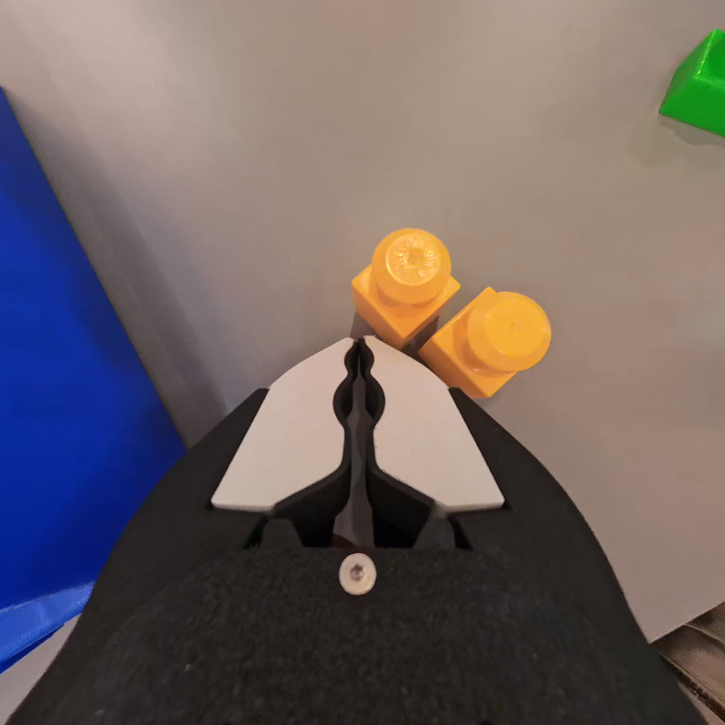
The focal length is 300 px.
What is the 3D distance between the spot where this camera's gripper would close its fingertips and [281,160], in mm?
115

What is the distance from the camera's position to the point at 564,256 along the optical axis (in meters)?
0.159

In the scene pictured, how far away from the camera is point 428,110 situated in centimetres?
17.1

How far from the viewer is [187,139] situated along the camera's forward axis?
172 millimetres

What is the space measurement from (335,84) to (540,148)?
121 mm

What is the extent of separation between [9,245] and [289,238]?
0.105 m

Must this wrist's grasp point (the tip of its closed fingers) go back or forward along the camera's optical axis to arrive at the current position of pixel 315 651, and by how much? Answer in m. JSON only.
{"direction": "back", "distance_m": 0.102}

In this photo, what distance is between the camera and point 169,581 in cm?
5.1

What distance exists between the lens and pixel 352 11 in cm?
18.1

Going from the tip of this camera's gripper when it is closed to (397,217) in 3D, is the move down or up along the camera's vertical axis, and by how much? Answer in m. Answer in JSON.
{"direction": "up", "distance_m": 0.068}

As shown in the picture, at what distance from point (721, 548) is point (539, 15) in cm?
29.6

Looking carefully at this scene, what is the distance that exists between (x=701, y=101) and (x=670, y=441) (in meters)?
0.173

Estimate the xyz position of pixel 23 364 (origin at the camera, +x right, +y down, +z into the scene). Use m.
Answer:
(-0.094, 0.001, 0.084)

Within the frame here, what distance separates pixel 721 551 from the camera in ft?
0.454

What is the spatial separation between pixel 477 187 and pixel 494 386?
117 millimetres

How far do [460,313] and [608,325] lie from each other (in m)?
0.096

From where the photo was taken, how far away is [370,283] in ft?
0.387

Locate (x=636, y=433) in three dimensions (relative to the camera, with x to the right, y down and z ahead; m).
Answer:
(0.132, 0.034, 0.146)

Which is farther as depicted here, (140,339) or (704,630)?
(704,630)

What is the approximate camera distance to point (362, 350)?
117mm

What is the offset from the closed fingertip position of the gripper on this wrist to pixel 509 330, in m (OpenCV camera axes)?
(0.048, -0.001, -0.047)

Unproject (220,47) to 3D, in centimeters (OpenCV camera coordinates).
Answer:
(-8.4, -18.6, 18.0)

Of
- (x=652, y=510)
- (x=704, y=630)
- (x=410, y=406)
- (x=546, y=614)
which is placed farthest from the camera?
(x=704, y=630)

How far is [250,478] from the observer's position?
0.068 metres

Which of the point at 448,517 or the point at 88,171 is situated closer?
the point at 448,517

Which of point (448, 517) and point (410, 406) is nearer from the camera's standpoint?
point (448, 517)

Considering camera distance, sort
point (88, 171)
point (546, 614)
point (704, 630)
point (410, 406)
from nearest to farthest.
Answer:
point (546, 614) < point (410, 406) < point (88, 171) < point (704, 630)
